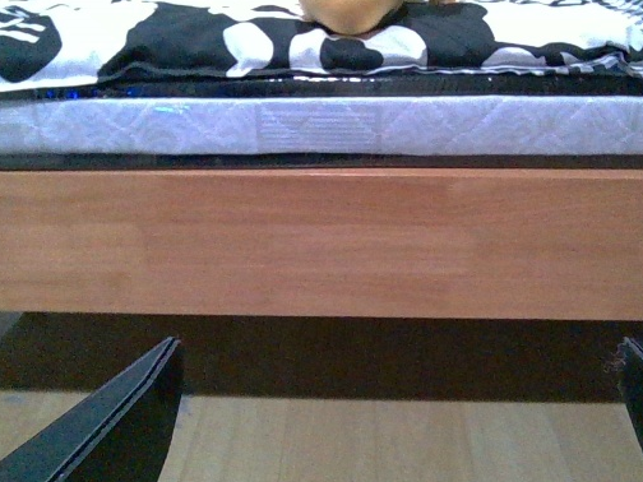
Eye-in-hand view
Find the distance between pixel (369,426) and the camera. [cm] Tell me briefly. Maybe 72.0 centimetres.
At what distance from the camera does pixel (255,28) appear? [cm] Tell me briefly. Around 47.1 centimetres.
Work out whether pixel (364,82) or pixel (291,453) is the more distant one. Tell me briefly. Pixel (291,453), I'd say.
